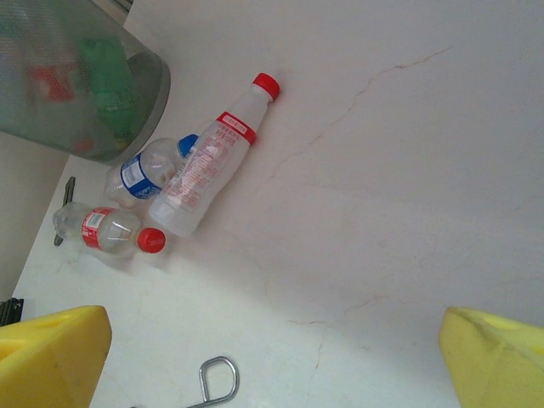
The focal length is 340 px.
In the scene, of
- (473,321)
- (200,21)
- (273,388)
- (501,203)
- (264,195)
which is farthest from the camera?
(200,21)

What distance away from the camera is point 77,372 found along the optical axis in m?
0.081

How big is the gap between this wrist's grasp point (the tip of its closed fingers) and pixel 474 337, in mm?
50

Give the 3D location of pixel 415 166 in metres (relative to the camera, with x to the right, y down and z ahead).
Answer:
(0.120, -0.031, 0.276)

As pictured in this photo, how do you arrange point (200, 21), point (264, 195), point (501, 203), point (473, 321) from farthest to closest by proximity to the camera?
point (200, 21)
point (264, 195)
point (501, 203)
point (473, 321)

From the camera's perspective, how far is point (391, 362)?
9.60 inches

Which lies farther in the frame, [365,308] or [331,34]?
[331,34]

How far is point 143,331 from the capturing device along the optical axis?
1.340ft

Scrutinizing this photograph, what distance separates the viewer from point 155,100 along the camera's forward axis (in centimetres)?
52.0

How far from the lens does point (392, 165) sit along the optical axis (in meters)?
0.288

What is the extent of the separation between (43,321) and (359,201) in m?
0.255

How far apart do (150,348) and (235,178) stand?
0.225 meters

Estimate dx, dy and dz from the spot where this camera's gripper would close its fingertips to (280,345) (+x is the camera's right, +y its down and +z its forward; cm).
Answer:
(0.7, 9.4, 20.5)

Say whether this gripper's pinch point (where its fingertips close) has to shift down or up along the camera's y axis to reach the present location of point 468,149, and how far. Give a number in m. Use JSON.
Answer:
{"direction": "up", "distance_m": 0.076}

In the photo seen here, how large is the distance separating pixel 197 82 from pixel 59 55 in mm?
178

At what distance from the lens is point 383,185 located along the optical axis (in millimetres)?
286

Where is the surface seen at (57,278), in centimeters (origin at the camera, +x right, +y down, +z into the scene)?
(-37.2, 13.0, 57.7)

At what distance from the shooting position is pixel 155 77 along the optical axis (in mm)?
526

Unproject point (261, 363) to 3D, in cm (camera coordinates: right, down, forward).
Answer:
(-0.8, 14.6, 30.5)

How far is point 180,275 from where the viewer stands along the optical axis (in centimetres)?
40.0

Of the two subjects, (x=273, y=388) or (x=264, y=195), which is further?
(x=264, y=195)

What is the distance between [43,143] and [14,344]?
515 mm

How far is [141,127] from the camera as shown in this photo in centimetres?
51.6

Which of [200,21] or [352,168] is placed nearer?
[352,168]

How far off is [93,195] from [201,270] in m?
0.324

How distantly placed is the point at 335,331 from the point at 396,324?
0.050 meters

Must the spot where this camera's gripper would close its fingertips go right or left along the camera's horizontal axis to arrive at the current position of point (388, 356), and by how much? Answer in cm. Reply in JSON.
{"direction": "right", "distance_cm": 8.6}
